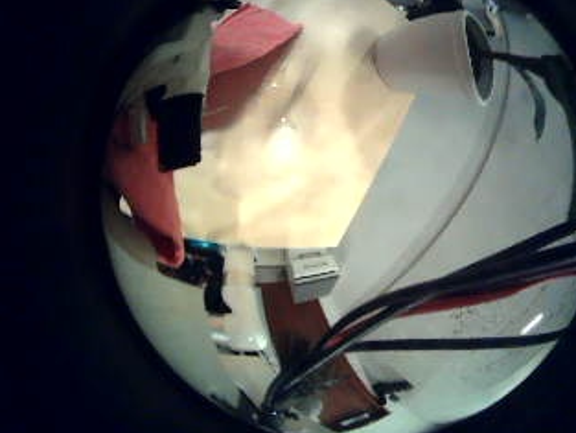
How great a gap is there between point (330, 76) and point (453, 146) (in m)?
0.676

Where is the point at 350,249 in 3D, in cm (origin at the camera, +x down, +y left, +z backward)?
(29.2, -49.3, -106.8)

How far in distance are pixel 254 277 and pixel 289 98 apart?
17.78 inches

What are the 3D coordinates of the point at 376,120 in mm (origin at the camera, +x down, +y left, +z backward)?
(-226, -188, -225)

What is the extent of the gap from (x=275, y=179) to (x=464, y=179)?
768 millimetres

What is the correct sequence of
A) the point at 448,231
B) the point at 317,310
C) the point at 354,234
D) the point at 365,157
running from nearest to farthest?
1. the point at 365,157
2. the point at 448,231
3. the point at 354,234
4. the point at 317,310

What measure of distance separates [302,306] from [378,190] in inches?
54.03

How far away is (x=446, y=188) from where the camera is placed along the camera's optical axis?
33.6 cm

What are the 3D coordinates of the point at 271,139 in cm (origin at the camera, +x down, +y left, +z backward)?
(-14.8, 4.3, -26.0)

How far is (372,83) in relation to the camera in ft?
0.557

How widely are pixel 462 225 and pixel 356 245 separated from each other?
0.776m

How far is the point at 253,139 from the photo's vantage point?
0.849ft

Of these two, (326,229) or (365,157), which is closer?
(365,157)

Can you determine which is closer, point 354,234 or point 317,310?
point 354,234

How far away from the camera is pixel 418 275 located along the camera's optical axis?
50.3 centimetres

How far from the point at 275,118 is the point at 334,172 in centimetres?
18.2

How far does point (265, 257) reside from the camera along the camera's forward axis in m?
1.749

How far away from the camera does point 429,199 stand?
428mm

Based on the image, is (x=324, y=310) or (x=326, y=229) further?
(x=324, y=310)

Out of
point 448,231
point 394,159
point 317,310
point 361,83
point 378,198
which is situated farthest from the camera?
point 317,310

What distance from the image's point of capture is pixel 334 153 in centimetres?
28.4

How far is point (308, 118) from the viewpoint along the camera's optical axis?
234 millimetres

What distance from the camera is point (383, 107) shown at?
0.202m
